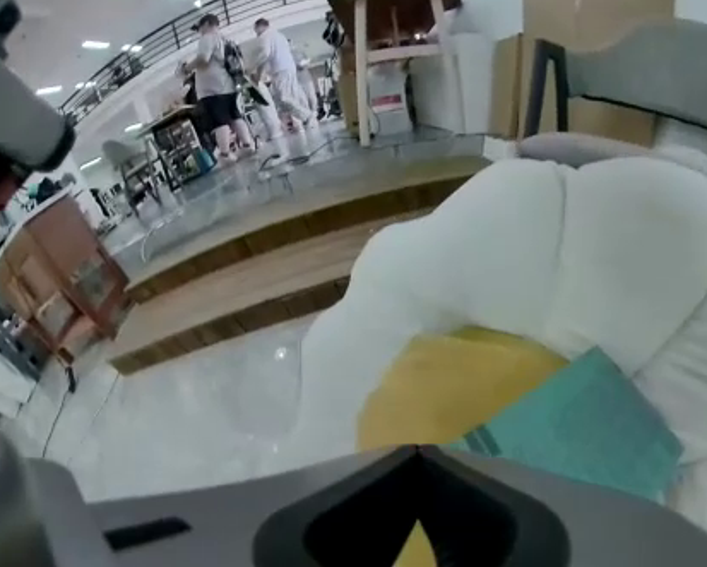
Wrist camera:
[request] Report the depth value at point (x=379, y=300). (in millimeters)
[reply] 425 mm
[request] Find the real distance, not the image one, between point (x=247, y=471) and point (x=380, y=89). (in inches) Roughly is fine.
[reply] 78 in
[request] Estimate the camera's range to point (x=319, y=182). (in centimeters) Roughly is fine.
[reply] 130 cm
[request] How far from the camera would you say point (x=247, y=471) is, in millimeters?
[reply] 504 mm
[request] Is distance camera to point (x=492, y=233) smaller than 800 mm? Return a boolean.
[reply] True
